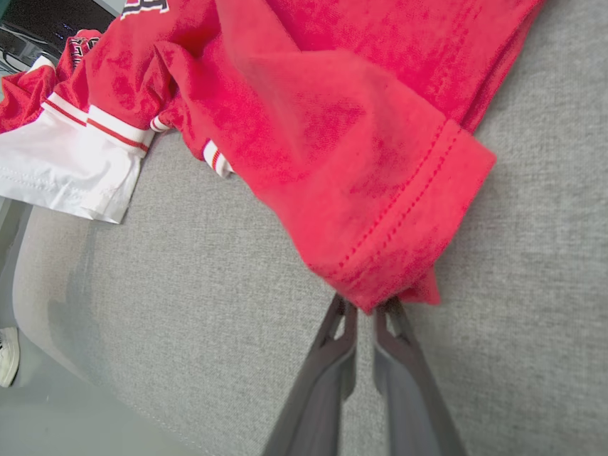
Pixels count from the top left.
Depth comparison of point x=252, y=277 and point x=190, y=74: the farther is point x=190, y=74.
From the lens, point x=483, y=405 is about 3.0 inches away.
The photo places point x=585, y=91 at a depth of 3.2 inches.
